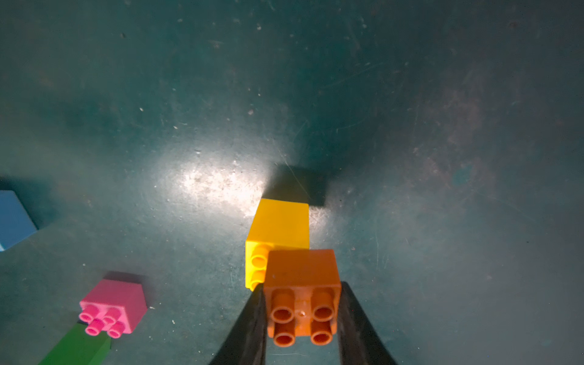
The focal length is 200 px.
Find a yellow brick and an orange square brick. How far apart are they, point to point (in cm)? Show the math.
Yellow brick: at (278, 231), depth ~ 10.7 cm
Orange square brick: at (303, 280), depth ~ 8.1 cm
Gap in the image plane ~ 1.7 cm
Depth gap = 10.7 - 8.1 = 2.6 cm
Total distance = sqrt(gap in the image plane**2 + depth gap**2) = sqrt(1.7**2 + 2.6**2) = 3.1 cm
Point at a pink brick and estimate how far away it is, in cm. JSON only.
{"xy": [114, 308], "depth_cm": 15.3}
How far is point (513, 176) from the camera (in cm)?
12.4
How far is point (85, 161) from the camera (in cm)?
12.9
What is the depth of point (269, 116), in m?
0.12
